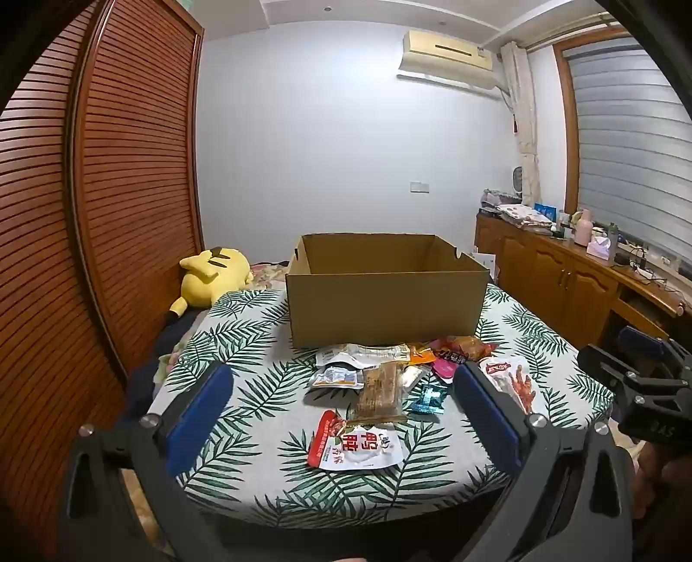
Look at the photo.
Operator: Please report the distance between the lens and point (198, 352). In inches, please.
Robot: Depth: 14.5in.
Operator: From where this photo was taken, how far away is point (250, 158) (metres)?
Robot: Depth: 1.909m.
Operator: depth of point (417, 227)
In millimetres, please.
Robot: Estimated at 2238mm.
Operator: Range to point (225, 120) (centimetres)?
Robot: About 174.5cm.
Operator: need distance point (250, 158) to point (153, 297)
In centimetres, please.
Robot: ~155.9cm
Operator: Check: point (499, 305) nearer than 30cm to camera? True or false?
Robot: False.
